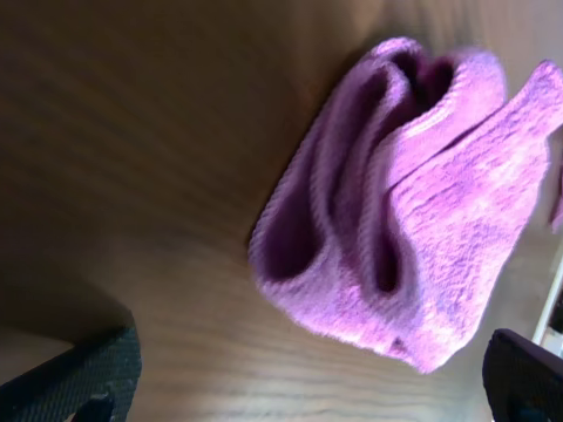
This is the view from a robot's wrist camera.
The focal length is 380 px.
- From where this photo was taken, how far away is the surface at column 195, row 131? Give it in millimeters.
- Roughly 97 mm.
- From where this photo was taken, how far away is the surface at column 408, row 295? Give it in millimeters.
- Roughly 110 mm.
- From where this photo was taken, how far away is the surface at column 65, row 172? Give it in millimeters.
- Roughly 79 mm.
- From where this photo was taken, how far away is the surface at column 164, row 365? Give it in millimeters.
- Roughly 111 mm.
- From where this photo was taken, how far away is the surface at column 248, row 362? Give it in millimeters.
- Roughly 137 mm.
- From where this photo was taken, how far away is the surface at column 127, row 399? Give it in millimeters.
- Roughly 96 mm.
